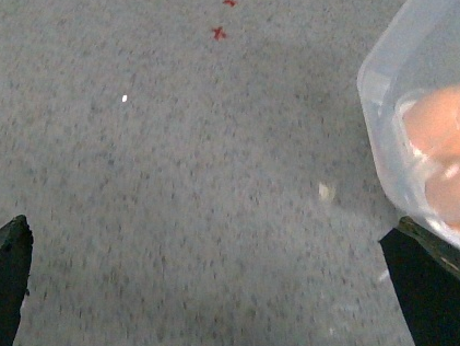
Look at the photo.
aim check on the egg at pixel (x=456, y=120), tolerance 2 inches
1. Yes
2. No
2.
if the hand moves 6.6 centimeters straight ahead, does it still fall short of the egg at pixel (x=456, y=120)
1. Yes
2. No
1.
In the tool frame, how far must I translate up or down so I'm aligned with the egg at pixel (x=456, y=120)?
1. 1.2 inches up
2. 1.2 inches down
2.
